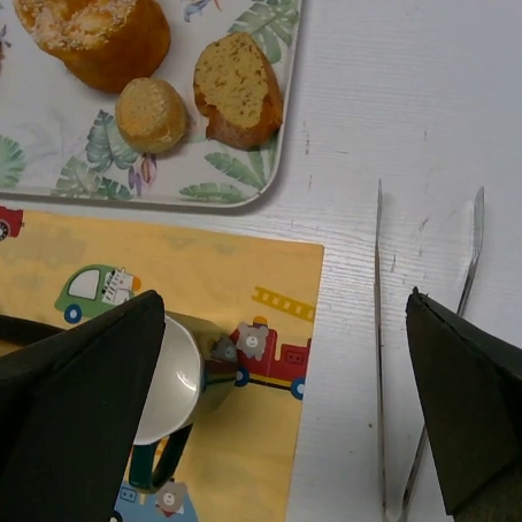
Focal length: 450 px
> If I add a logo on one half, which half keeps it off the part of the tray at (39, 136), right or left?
Right.
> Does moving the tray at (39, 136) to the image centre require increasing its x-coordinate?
Yes.
